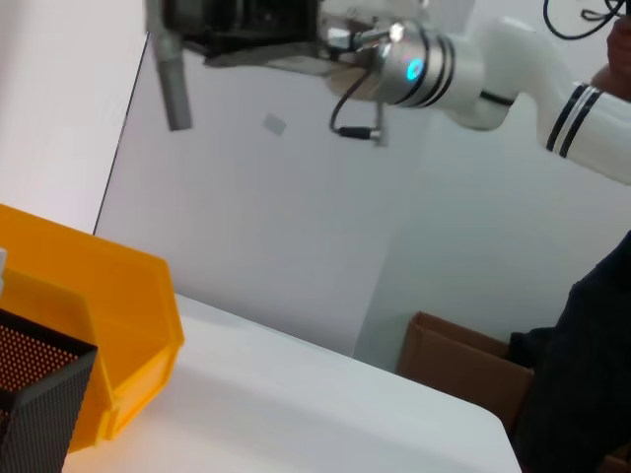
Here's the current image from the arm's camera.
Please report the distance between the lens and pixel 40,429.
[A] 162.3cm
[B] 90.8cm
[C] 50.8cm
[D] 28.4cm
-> [D] 28.4cm
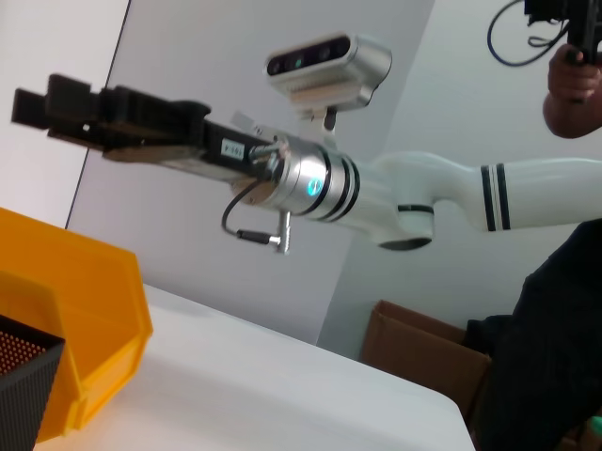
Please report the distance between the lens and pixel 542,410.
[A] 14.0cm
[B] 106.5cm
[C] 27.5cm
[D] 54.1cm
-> [B] 106.5cm
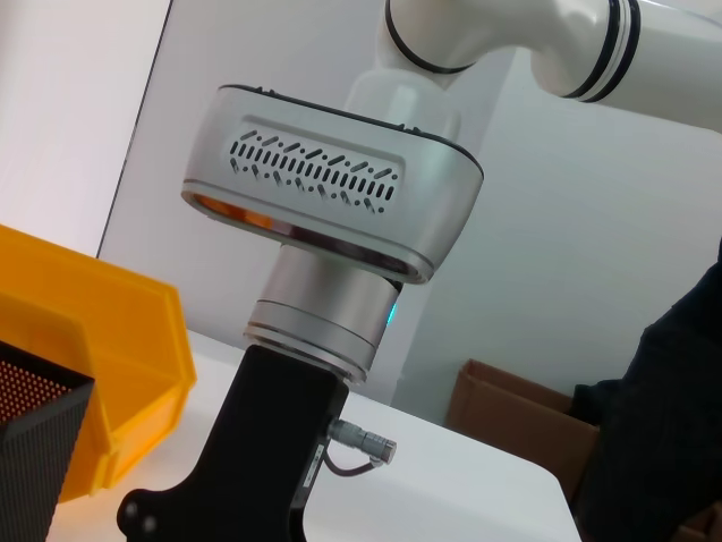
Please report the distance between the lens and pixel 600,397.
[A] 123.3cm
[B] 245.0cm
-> [B] 245.0cm
